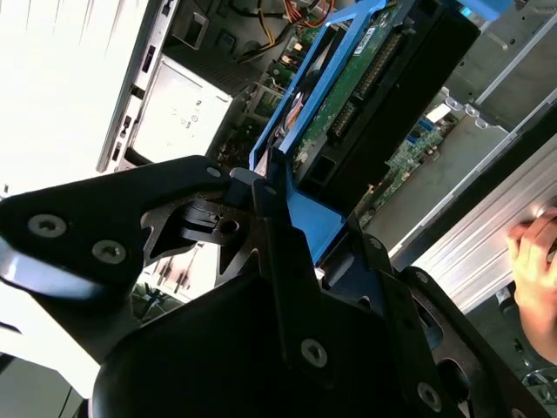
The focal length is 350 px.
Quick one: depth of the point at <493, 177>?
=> 322 mm
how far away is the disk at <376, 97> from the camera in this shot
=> 118 mm
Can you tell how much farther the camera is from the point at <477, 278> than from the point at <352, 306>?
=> 497 mm
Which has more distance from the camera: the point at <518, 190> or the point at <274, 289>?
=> the point at <518, 190>
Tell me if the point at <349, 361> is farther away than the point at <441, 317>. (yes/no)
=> no
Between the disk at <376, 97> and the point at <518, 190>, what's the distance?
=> 499 mm
